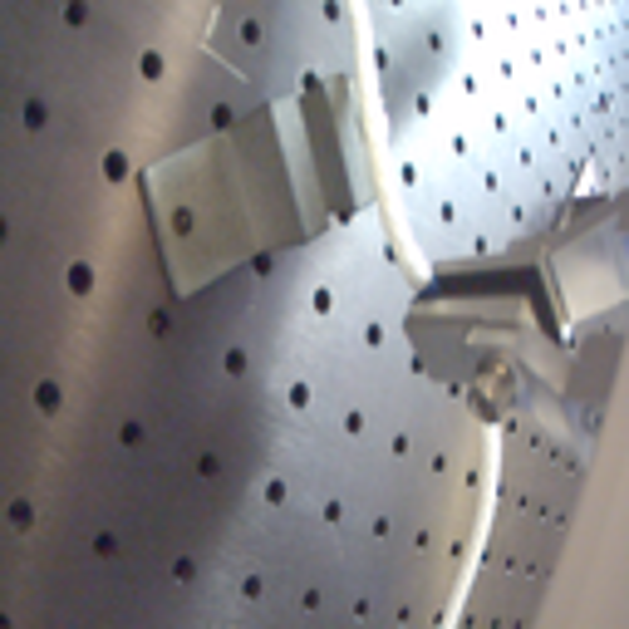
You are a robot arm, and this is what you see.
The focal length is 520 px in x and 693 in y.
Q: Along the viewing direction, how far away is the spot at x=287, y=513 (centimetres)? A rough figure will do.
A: ~16 centimetres
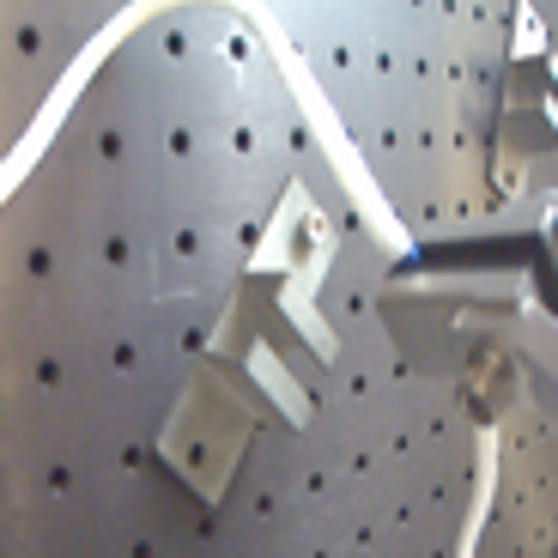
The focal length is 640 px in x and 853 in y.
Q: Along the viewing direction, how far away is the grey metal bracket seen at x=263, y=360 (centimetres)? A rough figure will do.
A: ~19 centimetres
